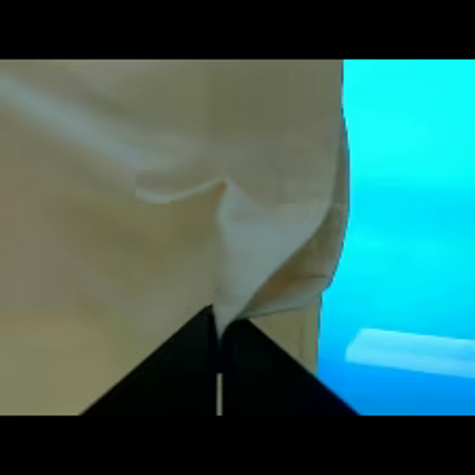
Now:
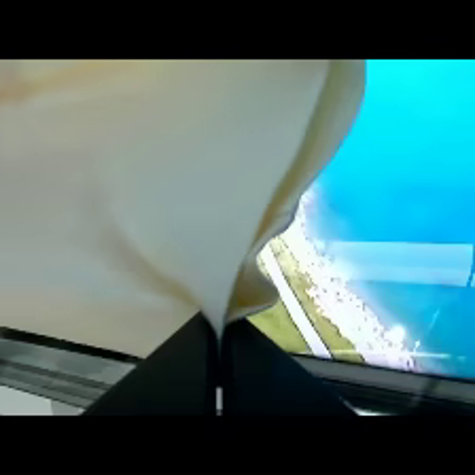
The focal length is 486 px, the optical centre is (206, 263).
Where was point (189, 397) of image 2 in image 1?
on the gripper
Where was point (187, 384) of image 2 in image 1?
on the gripper
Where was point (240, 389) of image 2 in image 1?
on the gripper
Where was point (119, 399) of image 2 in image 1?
on the gripper
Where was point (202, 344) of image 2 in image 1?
on the gripper
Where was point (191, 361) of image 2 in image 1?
on the gripper
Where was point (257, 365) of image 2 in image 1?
on the gripper
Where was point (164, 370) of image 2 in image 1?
on the gripper
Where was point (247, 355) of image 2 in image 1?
on the gripper
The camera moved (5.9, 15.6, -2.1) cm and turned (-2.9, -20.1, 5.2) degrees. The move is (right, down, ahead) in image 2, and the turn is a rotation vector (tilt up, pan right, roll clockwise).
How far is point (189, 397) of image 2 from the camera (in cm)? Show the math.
Match in image 1: it moves with the camera, so can't triangulate
Depth ≈ 10.4 cm
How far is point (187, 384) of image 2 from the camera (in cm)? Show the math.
Match in image 1: it moves with the camera, so can't triangulate
Depth ≈ 10.9 cm
